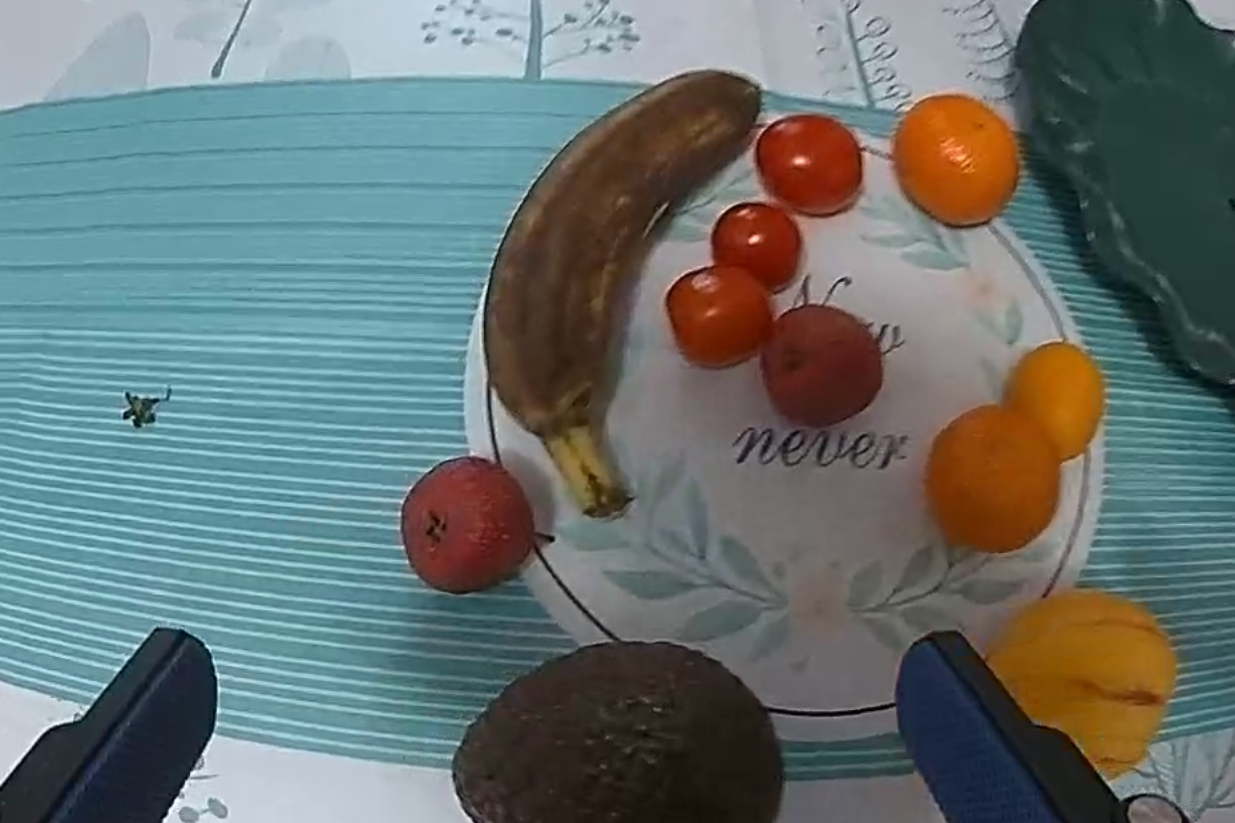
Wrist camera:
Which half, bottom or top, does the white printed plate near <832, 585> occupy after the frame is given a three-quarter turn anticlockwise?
bottom
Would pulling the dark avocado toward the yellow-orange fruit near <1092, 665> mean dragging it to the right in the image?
yes
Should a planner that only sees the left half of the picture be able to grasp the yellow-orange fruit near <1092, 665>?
no
